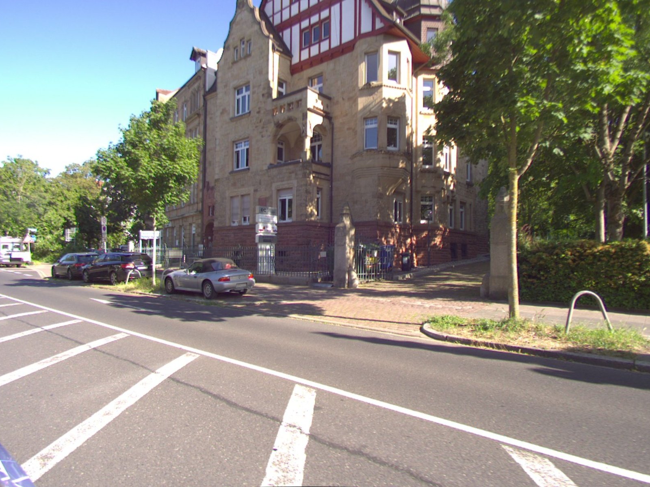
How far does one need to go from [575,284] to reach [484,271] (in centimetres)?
1133

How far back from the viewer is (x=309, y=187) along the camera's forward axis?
2236 centimetres

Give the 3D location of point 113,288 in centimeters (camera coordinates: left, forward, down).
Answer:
(977, 1835, 201)

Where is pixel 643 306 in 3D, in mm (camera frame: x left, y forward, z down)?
(-7573, 9969, 1451)

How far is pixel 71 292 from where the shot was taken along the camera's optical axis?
18.0 metres

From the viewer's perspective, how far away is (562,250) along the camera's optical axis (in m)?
11.1

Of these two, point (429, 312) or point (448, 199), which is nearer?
point (429, 312)

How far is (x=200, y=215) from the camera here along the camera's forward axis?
31589 mm

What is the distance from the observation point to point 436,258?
983 inches

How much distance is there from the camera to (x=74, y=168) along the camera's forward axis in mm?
70703

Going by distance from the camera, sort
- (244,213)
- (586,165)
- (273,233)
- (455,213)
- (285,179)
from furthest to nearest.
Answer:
1. (455,213)
2. (244,213)
3. (285,179)
4. (273,233)
5. (586,165)

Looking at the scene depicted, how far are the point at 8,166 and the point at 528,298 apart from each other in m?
68.4

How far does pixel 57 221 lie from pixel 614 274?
5462 centimetres

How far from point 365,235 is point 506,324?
43.6 feet

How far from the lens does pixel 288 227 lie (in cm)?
2284

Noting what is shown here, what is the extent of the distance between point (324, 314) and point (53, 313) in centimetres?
727

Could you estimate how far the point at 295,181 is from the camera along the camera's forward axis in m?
22.8

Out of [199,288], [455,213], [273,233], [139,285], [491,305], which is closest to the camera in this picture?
[491,305]

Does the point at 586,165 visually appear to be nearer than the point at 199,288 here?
No

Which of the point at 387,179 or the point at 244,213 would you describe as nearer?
the point at 387,179

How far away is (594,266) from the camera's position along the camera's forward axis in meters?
10.5

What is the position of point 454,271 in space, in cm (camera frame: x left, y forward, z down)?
(-735, 2339, 155)

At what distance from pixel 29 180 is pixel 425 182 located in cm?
5732
